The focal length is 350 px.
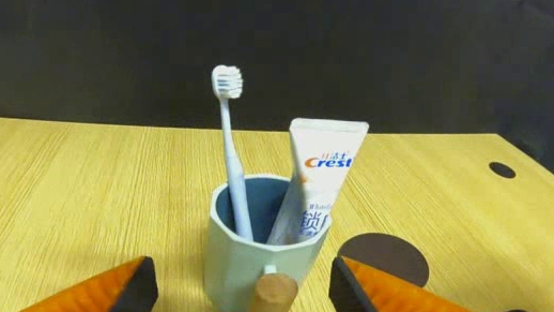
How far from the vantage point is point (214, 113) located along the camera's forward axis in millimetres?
499

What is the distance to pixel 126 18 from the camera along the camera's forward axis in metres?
0.372

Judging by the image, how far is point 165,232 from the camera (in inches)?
12.64

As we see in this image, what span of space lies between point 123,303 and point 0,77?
0.492 metres

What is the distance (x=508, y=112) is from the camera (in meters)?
0.624

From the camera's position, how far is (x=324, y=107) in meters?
0.525

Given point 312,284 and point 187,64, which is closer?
point 312,284

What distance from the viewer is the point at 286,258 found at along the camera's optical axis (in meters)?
0.198

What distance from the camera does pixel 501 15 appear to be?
45.5 centimetres

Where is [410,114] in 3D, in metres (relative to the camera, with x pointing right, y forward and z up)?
(0.239, 0.569, 0.077)

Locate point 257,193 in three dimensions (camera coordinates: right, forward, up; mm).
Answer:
(-15, 260, -33)

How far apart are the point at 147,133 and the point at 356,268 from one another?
16.45 inches

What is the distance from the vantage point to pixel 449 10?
435 mm

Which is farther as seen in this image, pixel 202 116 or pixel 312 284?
pixel 202 116

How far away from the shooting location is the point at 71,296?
0.100 m

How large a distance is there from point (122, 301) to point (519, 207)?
54.8 cm

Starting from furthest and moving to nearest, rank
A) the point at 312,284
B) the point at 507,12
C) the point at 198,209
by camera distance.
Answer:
the point at 507,12 > the point at 198,209 > the point at 312,284

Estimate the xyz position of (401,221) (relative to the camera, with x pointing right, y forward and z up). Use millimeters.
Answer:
(152, 388, -93)

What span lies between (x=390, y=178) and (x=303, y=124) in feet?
1.089

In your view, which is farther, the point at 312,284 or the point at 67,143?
the point at 67,143

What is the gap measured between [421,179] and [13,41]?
2.118ft

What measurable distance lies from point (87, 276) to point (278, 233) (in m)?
0.179

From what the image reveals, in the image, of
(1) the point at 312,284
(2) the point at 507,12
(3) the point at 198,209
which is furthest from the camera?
(2) the point at 507,12
